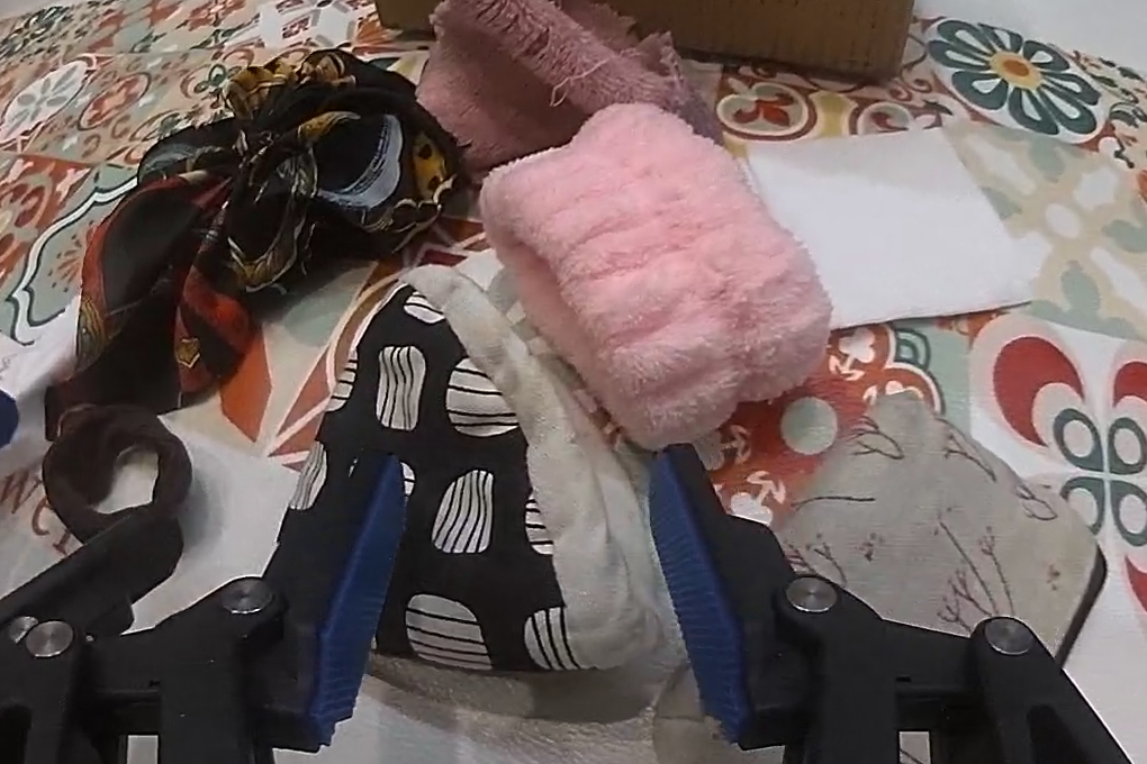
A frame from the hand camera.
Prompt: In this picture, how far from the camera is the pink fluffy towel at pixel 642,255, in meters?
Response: ~0.14 meters

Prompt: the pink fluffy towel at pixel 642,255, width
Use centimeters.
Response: ~6 centimeters

